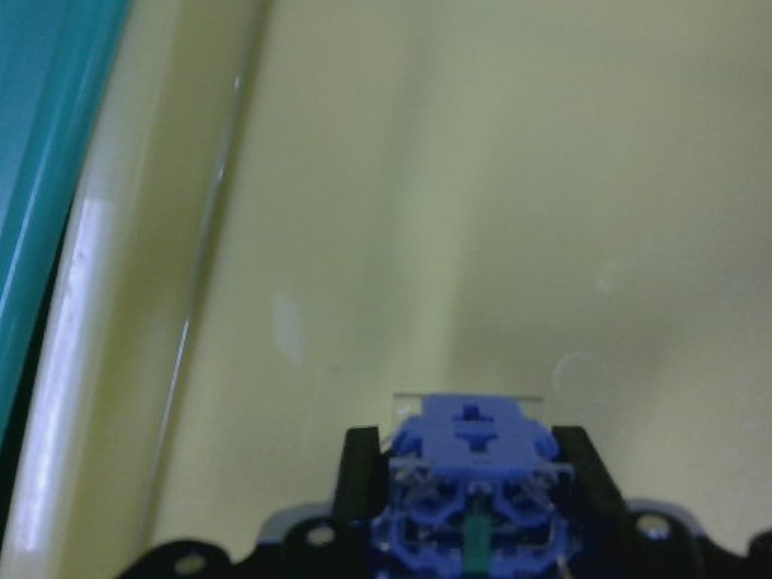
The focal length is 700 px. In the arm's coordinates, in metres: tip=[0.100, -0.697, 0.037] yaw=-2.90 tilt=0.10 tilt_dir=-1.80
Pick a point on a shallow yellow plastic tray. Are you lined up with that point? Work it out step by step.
Shallow yellow plastic tray: pixel (546, 130)
Spot straight below the gripper: (464, 469)
Offset right in the image ≈ 0.027 m
Offset up in the image ≈ 0.080 m
Image right, in the arm's axes = (cos(yaw), sin(yaw)) = (cos(-2.90), sin(-2.90)) = (-0.971, -0.239)
Image up, in the arm's axes = (-sin(yaw), cos(yaw)) = (0.239, -0.971)
Move = offset right · image right + offset up · image up = 0.027 · (-0.971, -0.239) + 0.080 · (0.239, -0.971) = (-0.007, -0.084) m
New position = tip + move = (0.100, -0.697) + (-0.007, -0.084) = (0.093, -0.781) m
Distance to move = √((-0.007)² + (-0.084)²) = 0.084 m
Lined up (within 0.02 m)? 0.084 ≥ 0.02, so no
